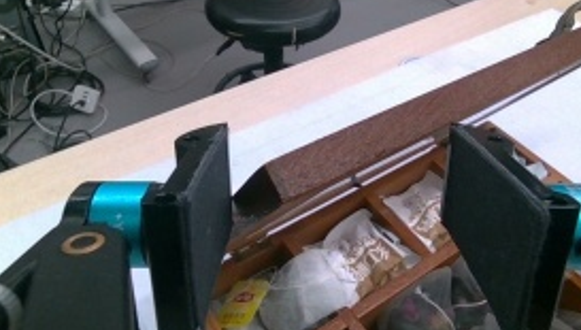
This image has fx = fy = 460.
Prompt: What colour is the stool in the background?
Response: Black

Prompt: the depth at the yellow tag at column 243, row 303?
Response: 25.7 cm

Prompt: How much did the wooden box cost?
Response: The photo doesn't show the wooden box's price, so I can't tell.

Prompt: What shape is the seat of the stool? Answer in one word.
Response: Round

